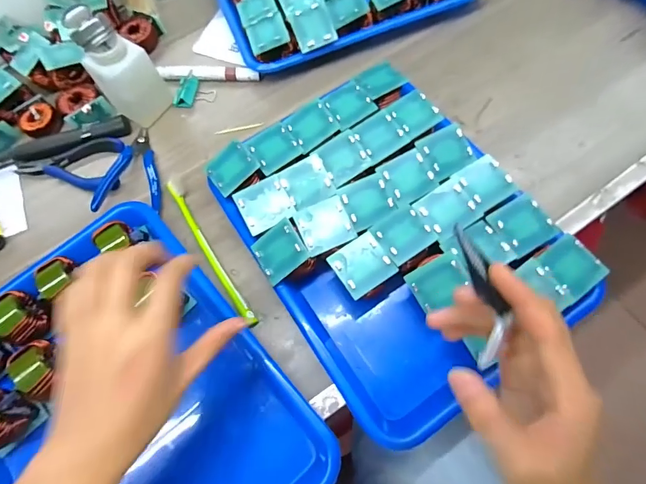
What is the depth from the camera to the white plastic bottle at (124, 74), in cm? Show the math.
Edges: (74, 7), (159, 118)
Real span across the line of sight ≈ 15.3 cm
Span in pixels = √((159 - 74)² + (118 - 7)²) = 140 px
Focal length ≈ 380 px
Depth = focal length × real span / span in pixels = 380 × 15.3 / 140 = 41.5 cm
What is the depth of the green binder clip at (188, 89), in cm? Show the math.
Edges: (191, 70), (179, 107)
Real span across the line of sight ≈ 4.7 cm
Span in pixels = √((191 - 179)² + (107 - 70)²) = 39 px
Depth = focal length × real span / span in pixels = 380 × 4.7 / 39 = 45.8 cm
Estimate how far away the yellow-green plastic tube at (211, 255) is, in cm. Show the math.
Edges: (168, 180), (253, 326)
Real span across the line of sight ≈ 17.2 cm
Span in pixels = √((253 - 168)² + (326 - 180)²) = 169 px
Depth = focal length × real span / span in pixels = 380 × 17.2 / 169 = 38.7 cm
